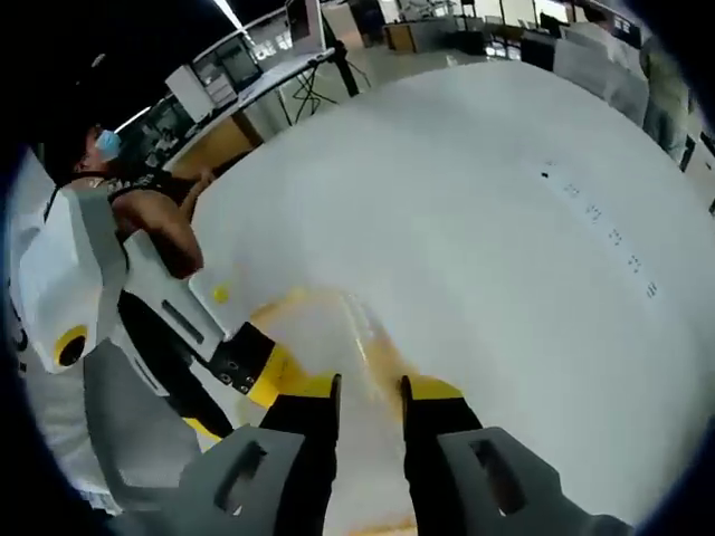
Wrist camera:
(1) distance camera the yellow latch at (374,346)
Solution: Estimated at 0.205 m.
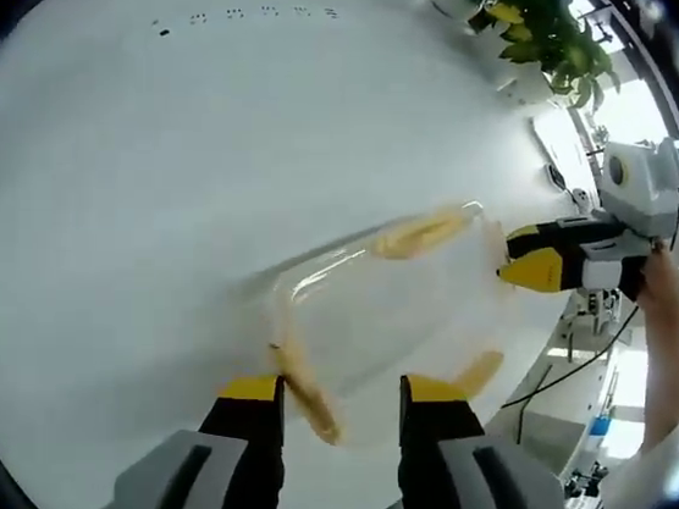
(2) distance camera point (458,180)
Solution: Estimated at 0.268 m.
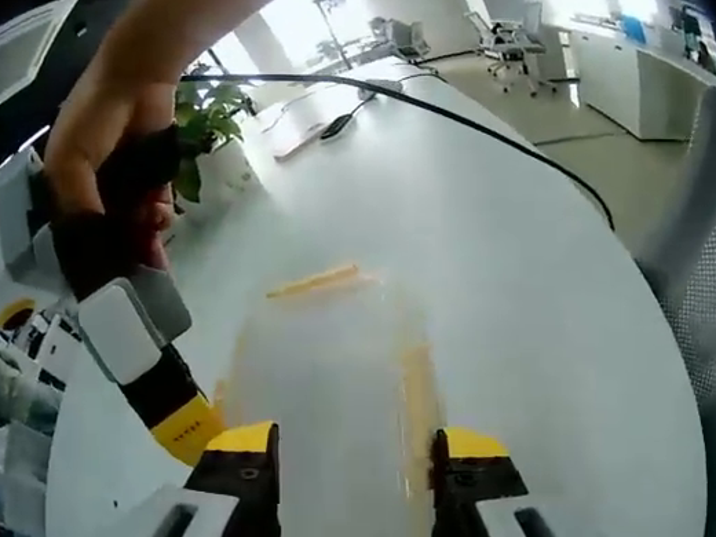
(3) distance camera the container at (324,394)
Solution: Estimated at 0.202 m.
